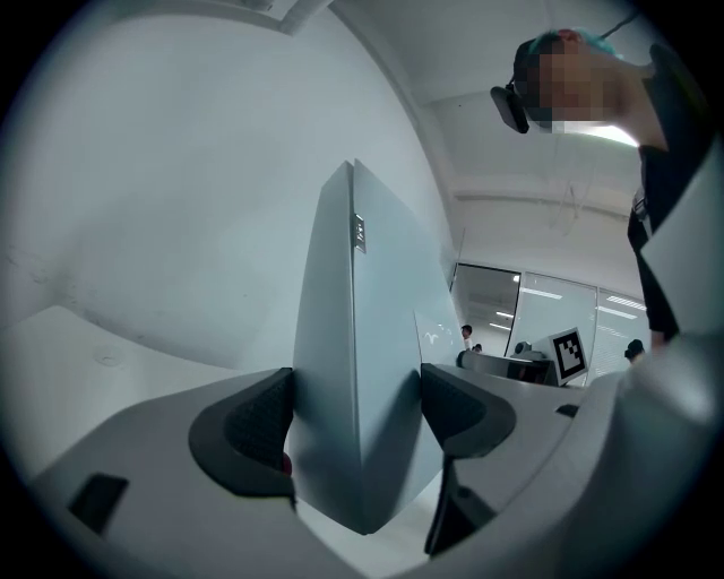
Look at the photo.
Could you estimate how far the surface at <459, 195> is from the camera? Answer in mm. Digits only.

2044

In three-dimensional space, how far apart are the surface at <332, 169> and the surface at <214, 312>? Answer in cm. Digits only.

60.2

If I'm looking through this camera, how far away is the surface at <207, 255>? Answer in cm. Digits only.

34.2

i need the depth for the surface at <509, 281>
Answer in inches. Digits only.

76.6

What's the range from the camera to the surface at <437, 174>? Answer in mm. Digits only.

1599

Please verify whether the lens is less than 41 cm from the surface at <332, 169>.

no

